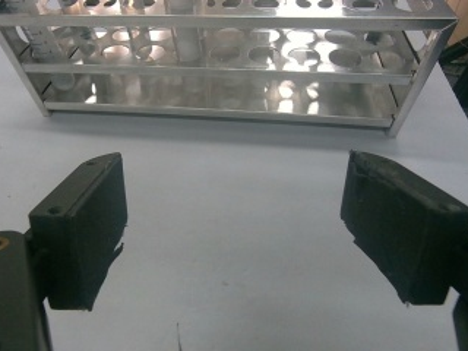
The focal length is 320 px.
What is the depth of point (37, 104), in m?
0.223
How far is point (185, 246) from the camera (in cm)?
16.0
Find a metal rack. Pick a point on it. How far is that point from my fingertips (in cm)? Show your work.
Where the fingertips would meet: pixel (237, 194), depth ~ 11.2 cm
Metal rack: pixel (244, 65), depth ~ 17.8 cm
Ahead = object depth - fingertip depth = 17.8 - 11.2 = 6.6 cm
Right of the fingertips ~ 1.0 cm
Down from the fingertips ~ -6.8 cm
Total distance = sqrt(ahead**2 + right**2 + down**2) = sqrt(6.6**2 + 1.0**2 + (-6.8)**2) = 9.5 cm
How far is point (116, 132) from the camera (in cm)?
21.6
